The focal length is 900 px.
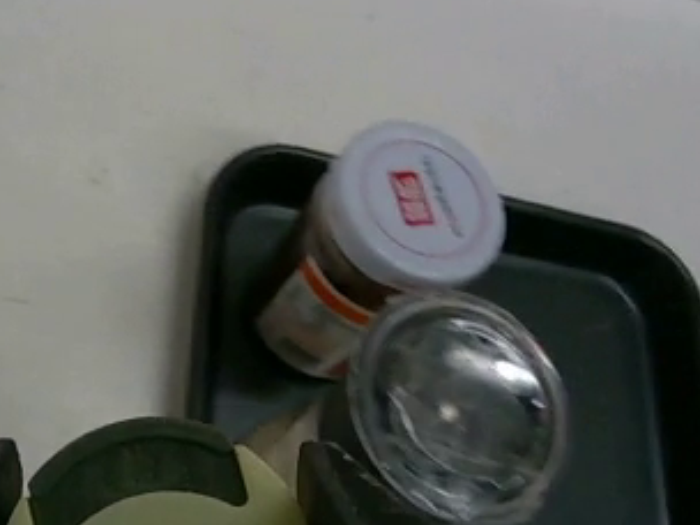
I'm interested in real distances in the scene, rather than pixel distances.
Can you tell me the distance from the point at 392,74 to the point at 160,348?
7.80 inches

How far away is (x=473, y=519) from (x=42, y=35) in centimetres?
29.0

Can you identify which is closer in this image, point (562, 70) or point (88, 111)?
point (88, 111)

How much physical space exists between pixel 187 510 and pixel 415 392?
0.373ft

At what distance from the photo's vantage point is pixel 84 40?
1.322 ft

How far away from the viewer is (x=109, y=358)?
13.32 inches

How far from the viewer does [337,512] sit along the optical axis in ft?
0.380

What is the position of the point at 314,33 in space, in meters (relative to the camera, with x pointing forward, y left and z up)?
(0.461, 0.019, 0.112)

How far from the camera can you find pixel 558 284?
450mm

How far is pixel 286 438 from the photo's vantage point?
0.293m

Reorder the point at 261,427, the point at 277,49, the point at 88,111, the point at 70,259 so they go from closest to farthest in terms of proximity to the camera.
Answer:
the point at 261,427 < the point at 70,259 < the point at 88,111 < the point at 277,49

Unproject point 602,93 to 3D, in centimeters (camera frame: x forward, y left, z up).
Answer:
(52.5, -13.2, 8.9)

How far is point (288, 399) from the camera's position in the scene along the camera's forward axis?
362mm

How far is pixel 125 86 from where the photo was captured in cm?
40.0

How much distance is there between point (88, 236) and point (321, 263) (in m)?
0.107

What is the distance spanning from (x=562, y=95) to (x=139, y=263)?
0.857 ft

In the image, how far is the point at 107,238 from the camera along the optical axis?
1.187 ft

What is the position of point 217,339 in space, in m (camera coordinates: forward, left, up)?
(0.354, 0.053, -0.030)

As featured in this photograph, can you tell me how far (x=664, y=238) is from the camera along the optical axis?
0.494 metres

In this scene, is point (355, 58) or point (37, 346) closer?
point (37, 346)

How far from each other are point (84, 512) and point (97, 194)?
0.267m

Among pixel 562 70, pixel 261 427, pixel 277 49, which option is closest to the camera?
pixel 261 427

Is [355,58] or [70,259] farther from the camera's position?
[355,58]
